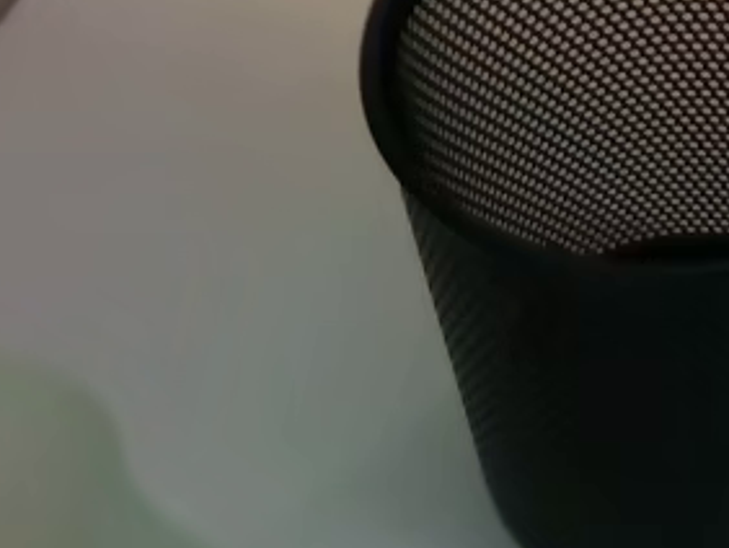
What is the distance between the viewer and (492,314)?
8.22 inches

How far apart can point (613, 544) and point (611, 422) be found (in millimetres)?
39

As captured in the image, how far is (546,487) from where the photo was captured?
24.4 cm

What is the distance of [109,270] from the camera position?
1.117 feet

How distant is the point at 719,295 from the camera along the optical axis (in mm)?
185

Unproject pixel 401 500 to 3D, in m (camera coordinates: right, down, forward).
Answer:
(0.007, 0.042, 0.291)

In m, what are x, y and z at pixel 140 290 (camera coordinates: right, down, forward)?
(-0.047, 0.004, 0.335)

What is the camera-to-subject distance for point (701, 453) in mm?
219

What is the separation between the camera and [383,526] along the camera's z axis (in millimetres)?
289

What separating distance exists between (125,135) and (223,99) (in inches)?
0.92

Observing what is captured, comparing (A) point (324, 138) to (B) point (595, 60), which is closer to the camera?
(B) point (595, 60)

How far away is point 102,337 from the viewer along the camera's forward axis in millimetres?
330

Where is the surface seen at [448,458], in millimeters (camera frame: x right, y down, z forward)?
(16, 35, 294)

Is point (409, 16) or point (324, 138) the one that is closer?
point (409, 16)

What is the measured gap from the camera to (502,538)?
282 mm

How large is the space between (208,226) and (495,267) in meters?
0.154

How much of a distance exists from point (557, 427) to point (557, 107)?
63 millimetres

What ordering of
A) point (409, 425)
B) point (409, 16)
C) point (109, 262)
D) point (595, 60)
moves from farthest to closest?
point (109, 262), point (409, 425), point (595, 60), point (409, 16)

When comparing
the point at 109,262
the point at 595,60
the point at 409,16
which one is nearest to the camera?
the point at 409,16

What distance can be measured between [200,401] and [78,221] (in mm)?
59

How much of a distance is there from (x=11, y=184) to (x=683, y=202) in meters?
0.155

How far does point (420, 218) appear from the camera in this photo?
20.5cm

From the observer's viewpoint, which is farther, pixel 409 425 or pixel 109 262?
pixel 109 262
